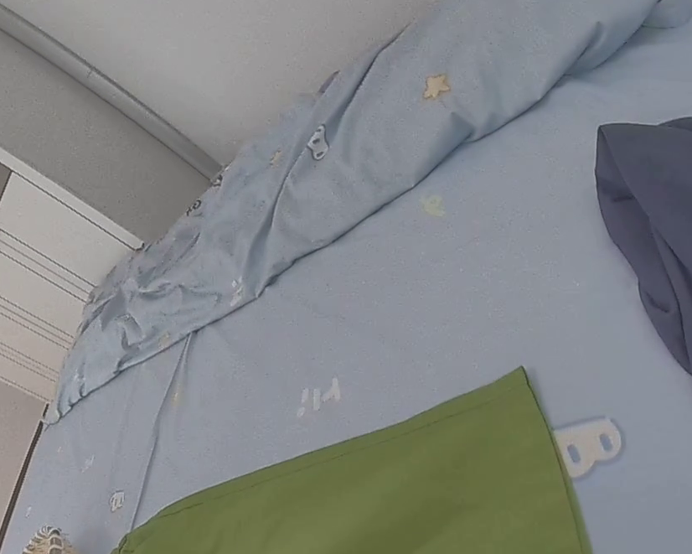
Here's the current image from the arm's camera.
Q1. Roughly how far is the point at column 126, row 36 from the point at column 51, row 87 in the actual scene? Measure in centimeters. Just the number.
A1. 31

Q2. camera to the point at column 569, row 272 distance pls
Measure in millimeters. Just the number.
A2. 309

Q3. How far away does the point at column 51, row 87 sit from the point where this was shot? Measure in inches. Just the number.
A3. 50

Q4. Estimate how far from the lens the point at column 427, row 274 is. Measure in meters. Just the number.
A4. 0.40

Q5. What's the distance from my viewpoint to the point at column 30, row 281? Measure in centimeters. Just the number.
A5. 139

